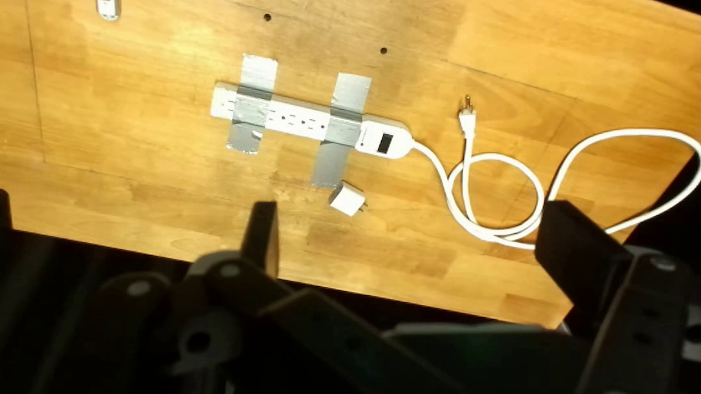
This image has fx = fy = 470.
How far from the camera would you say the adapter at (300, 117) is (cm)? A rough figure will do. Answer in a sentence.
Looking through the camera, the adapter at (300, 117) is about 69 centimetres away.
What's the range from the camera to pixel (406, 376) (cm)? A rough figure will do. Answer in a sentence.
The distance from the camera to pixel (406, 376) is 7 centimetres.
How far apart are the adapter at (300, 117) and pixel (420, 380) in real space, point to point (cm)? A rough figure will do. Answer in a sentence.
The distance separating the adapter at (300, 117) and pixel (420, 380) is roughly 64 centimetres.
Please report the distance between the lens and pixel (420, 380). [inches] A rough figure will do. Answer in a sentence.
The range from the camera to pixel (420, 380) is 3 inches.
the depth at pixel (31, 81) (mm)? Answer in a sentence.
Pixel (31, 81) lies at roughly 664 millimetres from the camera.
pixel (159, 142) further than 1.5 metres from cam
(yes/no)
No
